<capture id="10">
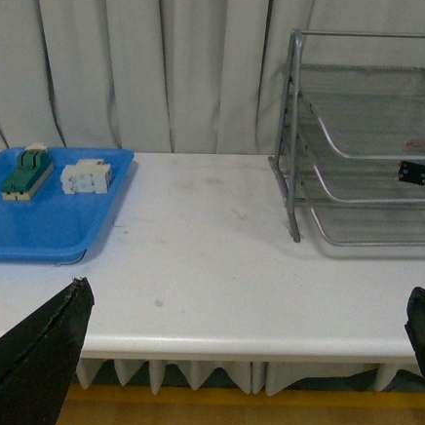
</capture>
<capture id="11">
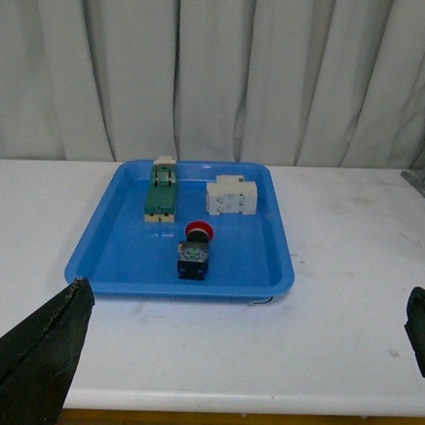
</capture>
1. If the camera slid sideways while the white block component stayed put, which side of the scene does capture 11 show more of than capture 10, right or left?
left
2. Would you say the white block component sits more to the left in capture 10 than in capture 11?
yes
